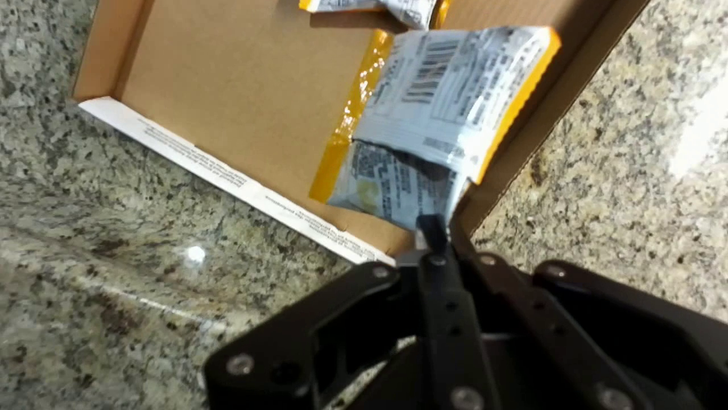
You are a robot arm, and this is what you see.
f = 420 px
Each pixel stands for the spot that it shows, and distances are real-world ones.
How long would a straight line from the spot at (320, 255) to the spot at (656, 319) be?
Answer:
32.2 cm
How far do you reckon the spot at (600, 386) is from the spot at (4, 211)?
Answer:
41.9 cm
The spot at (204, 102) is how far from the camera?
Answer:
35.4 cm
